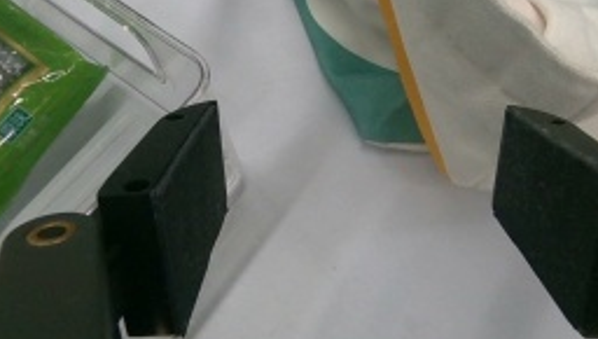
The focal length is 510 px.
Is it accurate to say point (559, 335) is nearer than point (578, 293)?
No

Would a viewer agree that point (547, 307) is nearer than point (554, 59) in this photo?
No

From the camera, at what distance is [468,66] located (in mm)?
130

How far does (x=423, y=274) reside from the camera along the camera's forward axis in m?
0.198

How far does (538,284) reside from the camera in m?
0.195

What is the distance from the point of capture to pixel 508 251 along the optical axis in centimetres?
20.1

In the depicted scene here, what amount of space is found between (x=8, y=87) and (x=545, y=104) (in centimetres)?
18.6

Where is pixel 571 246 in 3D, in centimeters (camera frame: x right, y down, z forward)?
(4.6, 1.3, 8.4)

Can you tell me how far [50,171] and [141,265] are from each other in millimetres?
163

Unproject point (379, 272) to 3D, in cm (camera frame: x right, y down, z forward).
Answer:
(3.2, 4.0, 19.9)

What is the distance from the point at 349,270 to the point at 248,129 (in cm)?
7.6

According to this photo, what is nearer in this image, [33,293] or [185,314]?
[33,293]

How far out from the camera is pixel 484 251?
0.201m

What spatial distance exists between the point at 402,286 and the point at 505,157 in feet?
0.334

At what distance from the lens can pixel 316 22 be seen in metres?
0.240

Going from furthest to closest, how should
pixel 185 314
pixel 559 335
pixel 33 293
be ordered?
pixel 559 335 > pixel 185 314 > pixel 33 293

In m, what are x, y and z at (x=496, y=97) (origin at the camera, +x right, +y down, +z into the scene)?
(0.052, -0.019, 0.129)

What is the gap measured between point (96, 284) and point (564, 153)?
7.6 cm

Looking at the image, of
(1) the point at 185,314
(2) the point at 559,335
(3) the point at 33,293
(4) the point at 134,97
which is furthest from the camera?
(4) the point at 134,97

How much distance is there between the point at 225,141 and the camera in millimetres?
224

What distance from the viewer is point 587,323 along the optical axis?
0.270ft

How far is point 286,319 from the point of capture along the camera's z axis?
0.637ft

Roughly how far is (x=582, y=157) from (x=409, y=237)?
0.128m
